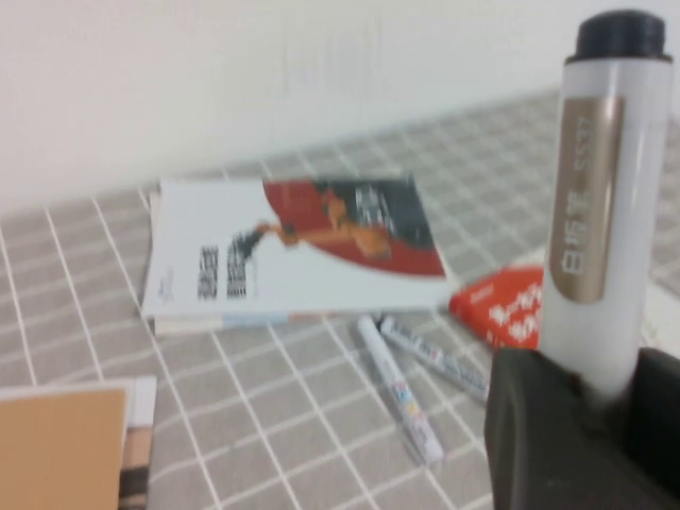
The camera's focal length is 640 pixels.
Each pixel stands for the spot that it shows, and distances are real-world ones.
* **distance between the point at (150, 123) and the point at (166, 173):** 0.065 m
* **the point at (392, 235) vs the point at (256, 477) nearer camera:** the point at (256, 477)
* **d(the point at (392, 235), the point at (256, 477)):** 0.299 m
